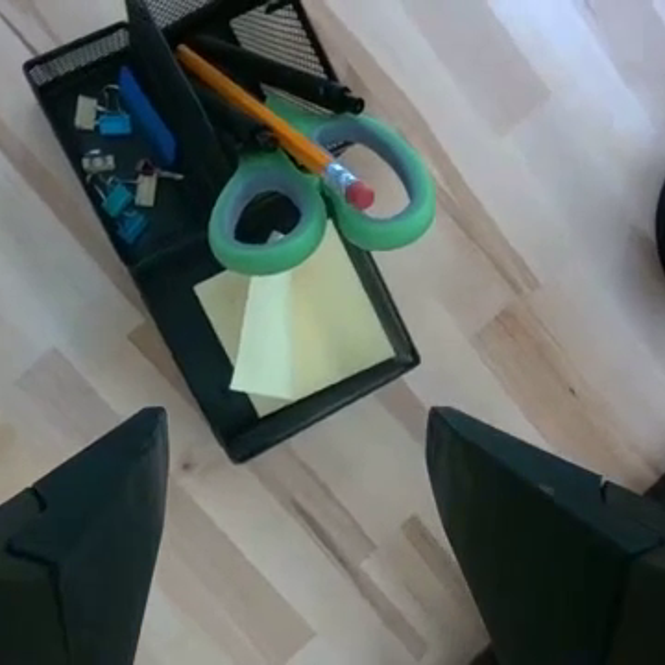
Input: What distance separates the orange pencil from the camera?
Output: 19.0 cm.
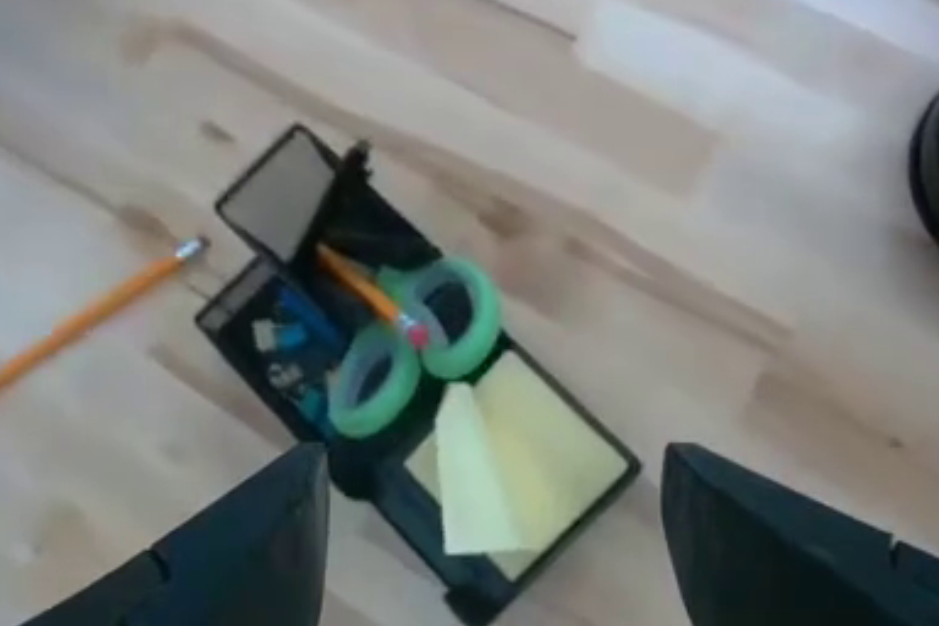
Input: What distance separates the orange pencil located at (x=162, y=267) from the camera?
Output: 44.9 cm.
